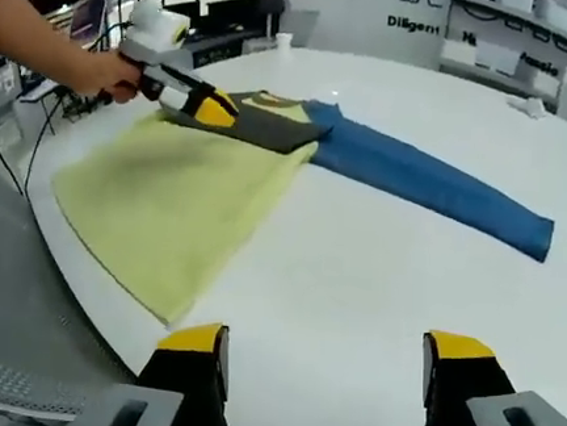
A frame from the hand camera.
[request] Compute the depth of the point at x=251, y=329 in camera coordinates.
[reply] 17.7 cm
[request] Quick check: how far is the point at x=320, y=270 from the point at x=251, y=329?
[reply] 7.2 cm
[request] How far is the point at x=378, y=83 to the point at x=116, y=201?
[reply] 65.0 cm
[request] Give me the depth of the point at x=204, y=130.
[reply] 41.7 cm
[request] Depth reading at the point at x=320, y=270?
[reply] 21.3 cm
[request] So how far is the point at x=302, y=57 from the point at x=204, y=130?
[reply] 70.8 cm
